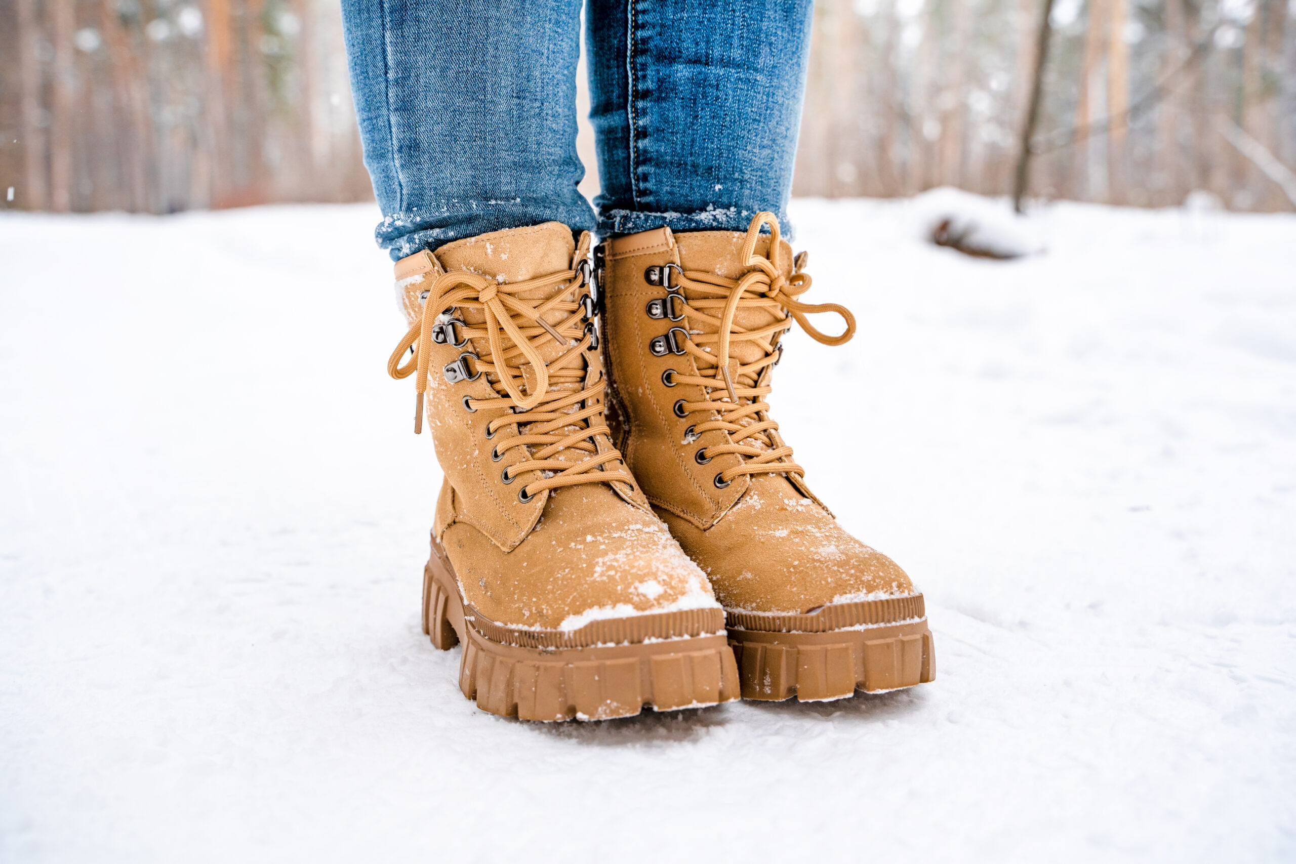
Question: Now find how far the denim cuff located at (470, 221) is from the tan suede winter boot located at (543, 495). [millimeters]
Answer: 125 millimetres.

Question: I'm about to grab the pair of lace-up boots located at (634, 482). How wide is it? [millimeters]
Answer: 227 millimetres.

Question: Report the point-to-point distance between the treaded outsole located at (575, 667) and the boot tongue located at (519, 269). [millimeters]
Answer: 172 millimetres.

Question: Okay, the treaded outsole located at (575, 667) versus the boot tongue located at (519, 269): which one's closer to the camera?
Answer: The treaded outsole.

